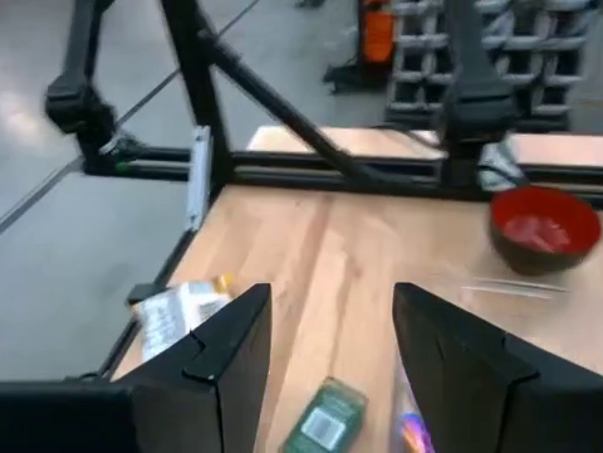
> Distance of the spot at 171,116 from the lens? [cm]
261.9 cm.
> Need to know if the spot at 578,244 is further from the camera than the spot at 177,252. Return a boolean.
False
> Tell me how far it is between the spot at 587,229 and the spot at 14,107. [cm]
365.2 cm.
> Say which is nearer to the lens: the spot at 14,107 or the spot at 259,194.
The spot at 259,194.
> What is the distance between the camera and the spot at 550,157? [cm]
61.5 cm.
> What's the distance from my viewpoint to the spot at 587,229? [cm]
44.3 cm.
